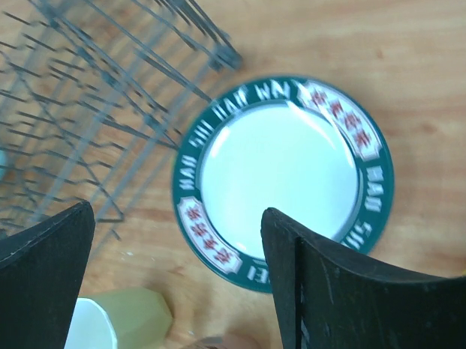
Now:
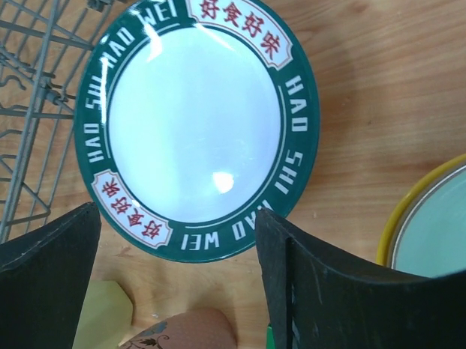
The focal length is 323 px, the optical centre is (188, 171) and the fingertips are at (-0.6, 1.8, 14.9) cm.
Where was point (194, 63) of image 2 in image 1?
[292, 135]
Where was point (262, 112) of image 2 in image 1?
[341, 188]
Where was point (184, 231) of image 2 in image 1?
[251, 263]
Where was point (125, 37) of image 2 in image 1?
[240, 100]
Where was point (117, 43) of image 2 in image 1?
[232, 102]
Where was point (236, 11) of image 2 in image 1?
[339, 107]
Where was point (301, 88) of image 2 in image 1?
[381, 178]
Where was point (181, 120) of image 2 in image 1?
[268, 175]
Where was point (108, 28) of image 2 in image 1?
[227, 89]
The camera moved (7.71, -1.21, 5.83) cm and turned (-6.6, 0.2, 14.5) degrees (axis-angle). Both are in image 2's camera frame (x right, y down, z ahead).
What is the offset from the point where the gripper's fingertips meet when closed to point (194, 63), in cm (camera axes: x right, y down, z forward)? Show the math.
Same point in image 1: (292, 135)
Lens distortion: small
Without the rotation = (292, 135) rotated by (6.6, -0.2, -14.5) degrees = (276, 72)
Parallax in x = 276 - 194 = 82 px
Pixels from centre = 276 - 188 = 88 px
Depth = (focal length × move right - pixels from centre × move ahead) / parallax = (323 × 7.71 - 88 × 5.83) / 82 = (2490.33 - 513.04) / 82 = 1977.29 / 82 = 24.1 cm
Right of the camera = (x - centre x) × depth / focal length = (194 - 188) × 24.1 / 323 = 0.4 cm
Down from the camera = (y - centre y) × depth / focal length = (63 - 171) × 24.1 / 323 = -8.1 cm
Offset = (right, down, depth) - fingertips = (0.4, -8.1, 24.1) - (-0.6, 1.8, 14.9) = (1.0, -9.9, 9.2) cm
Between the fingers? no
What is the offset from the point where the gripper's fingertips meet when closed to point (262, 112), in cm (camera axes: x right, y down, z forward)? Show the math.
Same point in image 1: (341, 188)
Lens distortion: small
Without the rotation = (341, 188) rotated by (6.6, -0.2, -14.5) degrees = (335, 112)
Parallax in x = 335 - 262 = 73 px
Pixels from centre = 335 - 188 = 147 px
Depth = (focal length × move right - pixels from centre × move ahead) / parallax = (323 × 7.71 - 147 × 5.83) / 73 = (2490.33 - 857.01) / 73 = 1633.32 / 73 = 22.4 cm
Right of the camera = (x - centre x) × depth / focal length = (262 - 188) × 22.4 / 323 = 5.1 cm
Down from the camera = (y - centre y) × depth / focal length = (112 - 171) × 22.4 / 323 = -4.1 cm
Offset = (right, down, depth) - fingertips = (5.1, -4.1, 22.4) - (-0.6, 1.8, 14.9) = (5.7, -5.9, 7.5) cm
Between the fingers? no
